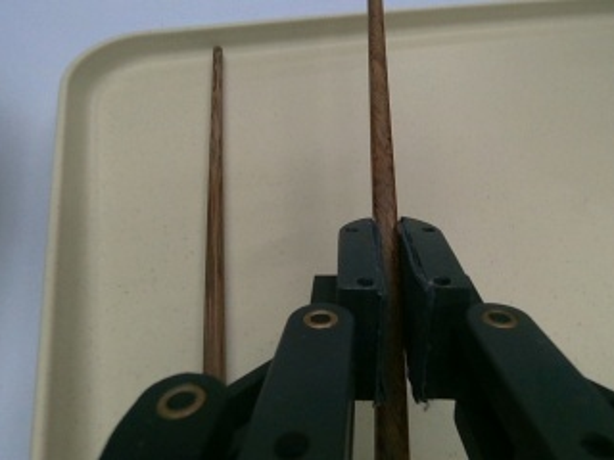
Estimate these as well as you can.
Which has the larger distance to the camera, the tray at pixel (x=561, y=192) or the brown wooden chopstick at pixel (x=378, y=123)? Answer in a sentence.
Given the tray at pixel (x=561, y=192) and the brown wooden chopstick at pixel (x=378, y=123), the farther one from the lens is the tray.

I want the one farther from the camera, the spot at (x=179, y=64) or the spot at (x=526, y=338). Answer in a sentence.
Measured from the camera, the farther of the spot at (x=179, y=64) and the spot at (x=526, y=338) is the spot at (x=179, y=64).

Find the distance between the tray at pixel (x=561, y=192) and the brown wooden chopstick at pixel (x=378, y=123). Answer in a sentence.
distance from the tray at pixel (x=561, y=192) to the brown wooden chopstick at pixel (x=378, y=123) is roughly 98 millimetres

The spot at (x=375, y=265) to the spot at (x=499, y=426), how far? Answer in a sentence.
A string stretched from the spot at (x=375, y=265) to the spot at (x=499, y=426) would measure 35 millimetres.

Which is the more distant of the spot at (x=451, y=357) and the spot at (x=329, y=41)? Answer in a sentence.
Checking the spot at (x=451, y=357) against the spot at (x=329, y=41), the farther from the camera turns out to be the spot at (x=329, y=41).

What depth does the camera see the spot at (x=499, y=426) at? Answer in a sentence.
The estimated depth of the spot at (x=499, y=426) from the camera is 59 millimetres.

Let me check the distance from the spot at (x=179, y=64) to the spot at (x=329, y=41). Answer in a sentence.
distance from the spot at (x=179, y=64) to the spot at (x=329, y=41) is roughly 75 millimetres

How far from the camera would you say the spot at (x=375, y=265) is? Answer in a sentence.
Relative to the camera, the spot at (x=375, y=265) sits at a depth of 82 millimetres.

